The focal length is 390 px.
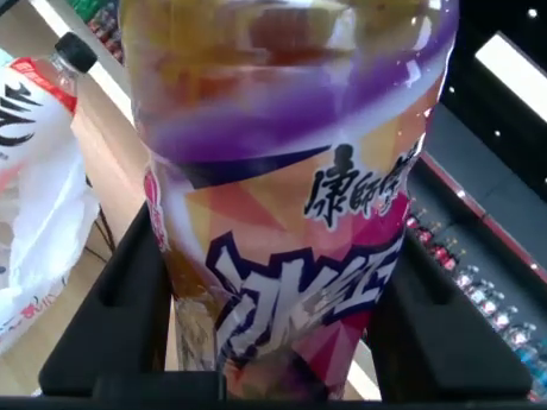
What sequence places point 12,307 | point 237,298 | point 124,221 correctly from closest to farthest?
1. point 237,298
2. point 12,307
3. point 124,221

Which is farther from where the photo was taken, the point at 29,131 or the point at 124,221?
the point at 124,221

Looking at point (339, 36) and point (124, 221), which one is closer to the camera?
point (339, 36)

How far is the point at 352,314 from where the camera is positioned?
0.287 feet

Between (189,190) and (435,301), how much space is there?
2.19 inches

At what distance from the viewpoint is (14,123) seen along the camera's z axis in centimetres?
28.7

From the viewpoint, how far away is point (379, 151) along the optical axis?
0.066 m

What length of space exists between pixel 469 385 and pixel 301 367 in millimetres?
37

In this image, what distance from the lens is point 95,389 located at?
0.059 metres

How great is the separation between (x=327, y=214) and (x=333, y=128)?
0.015 m

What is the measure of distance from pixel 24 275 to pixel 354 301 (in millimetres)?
305

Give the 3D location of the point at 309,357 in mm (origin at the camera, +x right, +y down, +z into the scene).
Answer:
(8, 35, 90)

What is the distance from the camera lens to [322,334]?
0.087 metres

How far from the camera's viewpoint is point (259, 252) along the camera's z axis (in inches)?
2.77

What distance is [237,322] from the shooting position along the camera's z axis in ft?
0.269

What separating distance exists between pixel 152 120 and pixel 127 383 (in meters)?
0.042

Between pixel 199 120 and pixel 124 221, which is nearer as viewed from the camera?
pixel 199 120

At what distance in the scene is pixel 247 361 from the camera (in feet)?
0.291

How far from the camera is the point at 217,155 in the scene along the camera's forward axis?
0.061m

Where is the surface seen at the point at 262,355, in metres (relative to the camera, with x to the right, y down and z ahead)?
(-0.003, 0.033, 0.087)

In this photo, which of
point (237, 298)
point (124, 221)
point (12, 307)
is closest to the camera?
point (237, 298)

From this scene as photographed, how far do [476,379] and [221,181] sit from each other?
2.08 inches

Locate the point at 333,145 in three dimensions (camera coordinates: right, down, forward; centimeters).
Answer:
(0.9, -0.9, 6.2)
